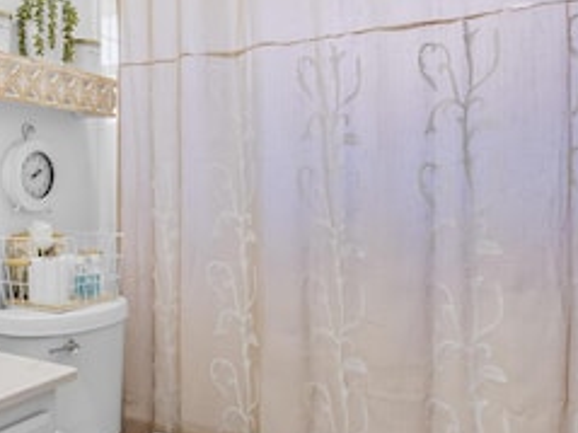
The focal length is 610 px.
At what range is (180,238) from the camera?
70.8 inches

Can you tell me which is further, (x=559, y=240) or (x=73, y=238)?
(x=73, y=238)

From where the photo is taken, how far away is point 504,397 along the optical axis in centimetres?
156

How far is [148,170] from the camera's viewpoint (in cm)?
184

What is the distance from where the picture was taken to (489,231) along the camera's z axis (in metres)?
1.56

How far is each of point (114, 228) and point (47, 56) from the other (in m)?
0.61

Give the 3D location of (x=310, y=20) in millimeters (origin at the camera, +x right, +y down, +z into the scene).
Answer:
(36, -519, 1673)

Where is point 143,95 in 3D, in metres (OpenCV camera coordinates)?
(-0.46, -0.37, 1.83)

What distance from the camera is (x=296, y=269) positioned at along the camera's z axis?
67.0 inches

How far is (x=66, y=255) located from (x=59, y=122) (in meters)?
0.44

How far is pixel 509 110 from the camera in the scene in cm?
154

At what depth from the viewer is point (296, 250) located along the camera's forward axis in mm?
1696

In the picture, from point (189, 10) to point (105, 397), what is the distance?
1.12 meters

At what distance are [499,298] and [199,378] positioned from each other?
81 centimetres

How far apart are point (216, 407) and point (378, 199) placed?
2.43 ft

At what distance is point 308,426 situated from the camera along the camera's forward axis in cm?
171

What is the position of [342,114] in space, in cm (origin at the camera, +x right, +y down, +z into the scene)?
(11, -26, 165)

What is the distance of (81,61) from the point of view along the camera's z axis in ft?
5.57

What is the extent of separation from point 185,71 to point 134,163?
321 millimetres
